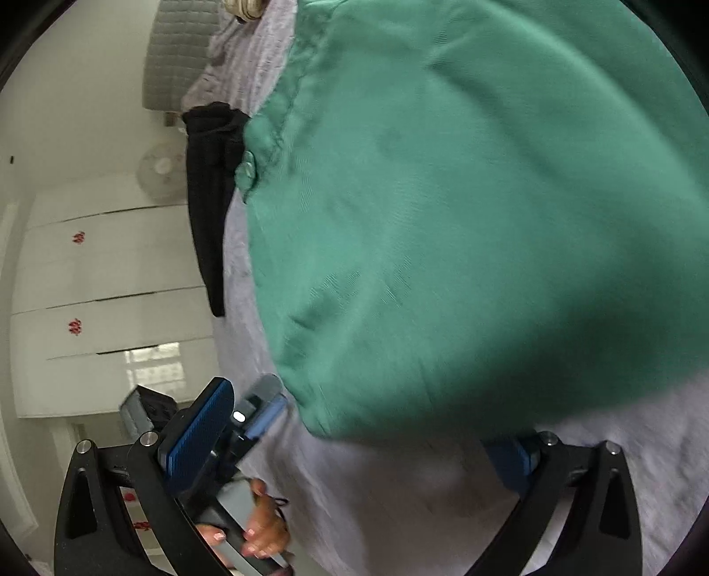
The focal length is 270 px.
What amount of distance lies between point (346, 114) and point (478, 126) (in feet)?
0.252

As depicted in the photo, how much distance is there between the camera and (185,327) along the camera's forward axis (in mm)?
1530

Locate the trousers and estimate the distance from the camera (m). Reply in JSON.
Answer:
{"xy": [465, 212], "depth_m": 0.081}

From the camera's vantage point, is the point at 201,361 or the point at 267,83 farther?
the point at 201,361

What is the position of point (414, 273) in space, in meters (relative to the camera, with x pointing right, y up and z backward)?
(0.025, 0.010, -0.103)

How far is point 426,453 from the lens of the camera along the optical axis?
13.3cm

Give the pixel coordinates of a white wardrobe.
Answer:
(102, 288)

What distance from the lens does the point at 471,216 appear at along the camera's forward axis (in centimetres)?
8.0

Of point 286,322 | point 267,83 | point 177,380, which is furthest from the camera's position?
point 177,380

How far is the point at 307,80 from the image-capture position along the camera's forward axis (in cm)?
14.7

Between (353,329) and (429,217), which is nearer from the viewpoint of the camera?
(429,217)

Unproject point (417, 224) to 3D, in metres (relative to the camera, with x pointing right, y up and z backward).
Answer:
(0.025, 0.028, -0.097)

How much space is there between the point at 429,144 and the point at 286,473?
39.5 cm

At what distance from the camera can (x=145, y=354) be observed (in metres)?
1.343

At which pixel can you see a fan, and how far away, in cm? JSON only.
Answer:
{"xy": [162, 170], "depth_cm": 141.8}

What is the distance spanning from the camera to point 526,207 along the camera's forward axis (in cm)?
6.4

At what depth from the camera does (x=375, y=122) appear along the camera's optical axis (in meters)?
0.102

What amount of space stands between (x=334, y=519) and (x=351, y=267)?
11.09 inches

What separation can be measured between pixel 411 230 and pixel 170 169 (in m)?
2.037

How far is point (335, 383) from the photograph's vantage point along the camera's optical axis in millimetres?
158
